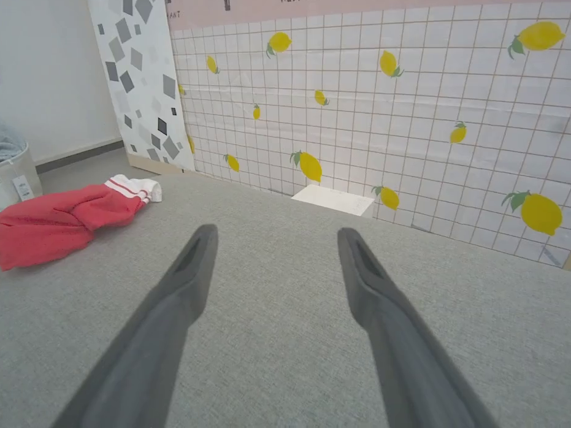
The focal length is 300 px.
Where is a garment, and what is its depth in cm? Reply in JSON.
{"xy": [42, 229], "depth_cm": 31.4}
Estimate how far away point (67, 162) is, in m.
1.74
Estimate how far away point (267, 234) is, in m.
0.34
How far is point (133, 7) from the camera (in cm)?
110.6
